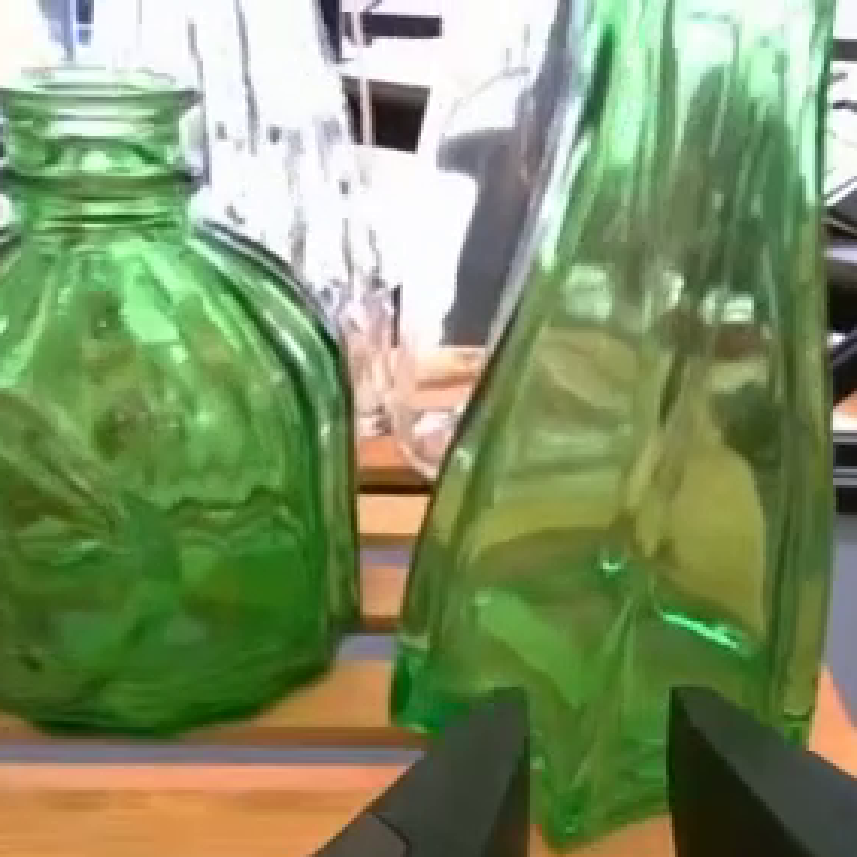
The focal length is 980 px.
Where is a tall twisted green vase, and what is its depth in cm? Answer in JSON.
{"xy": [631, 455], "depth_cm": 10.7}
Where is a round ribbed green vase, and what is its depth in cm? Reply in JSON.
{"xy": [116, 455], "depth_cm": 12.1}
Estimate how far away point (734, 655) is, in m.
0.12
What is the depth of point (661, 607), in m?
0.11
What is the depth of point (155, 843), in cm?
12.3
